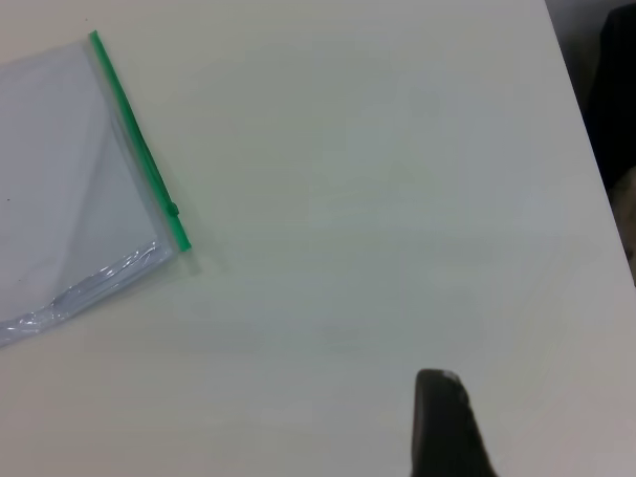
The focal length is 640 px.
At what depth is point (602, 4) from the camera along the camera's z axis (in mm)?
785

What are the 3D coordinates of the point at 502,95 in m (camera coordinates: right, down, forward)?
(0.182, -0.141, 0.638)

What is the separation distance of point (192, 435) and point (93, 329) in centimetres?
12.0

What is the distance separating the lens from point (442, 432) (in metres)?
0.098

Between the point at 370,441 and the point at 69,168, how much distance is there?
362mm

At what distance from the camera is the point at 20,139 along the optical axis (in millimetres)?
604

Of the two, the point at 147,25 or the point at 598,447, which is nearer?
the point at 598,447

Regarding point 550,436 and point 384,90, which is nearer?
point 550,436

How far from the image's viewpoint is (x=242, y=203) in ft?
1.869

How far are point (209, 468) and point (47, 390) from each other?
0.455ft

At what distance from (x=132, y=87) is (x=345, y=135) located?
221 mm

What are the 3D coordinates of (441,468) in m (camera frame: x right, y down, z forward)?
(0.017, 0.032, 0.089)

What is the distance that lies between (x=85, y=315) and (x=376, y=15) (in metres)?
0.435

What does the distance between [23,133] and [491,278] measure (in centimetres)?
45.1

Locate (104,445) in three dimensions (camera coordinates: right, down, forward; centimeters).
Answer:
(-15.5, 15.0, 46.2)

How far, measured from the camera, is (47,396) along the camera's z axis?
1.575 ft

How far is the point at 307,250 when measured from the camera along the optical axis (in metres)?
0.547

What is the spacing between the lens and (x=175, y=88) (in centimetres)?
64.0

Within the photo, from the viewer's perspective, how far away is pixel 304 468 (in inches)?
17.93

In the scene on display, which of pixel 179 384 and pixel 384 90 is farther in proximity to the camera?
pixel 384 90

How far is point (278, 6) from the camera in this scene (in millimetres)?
703
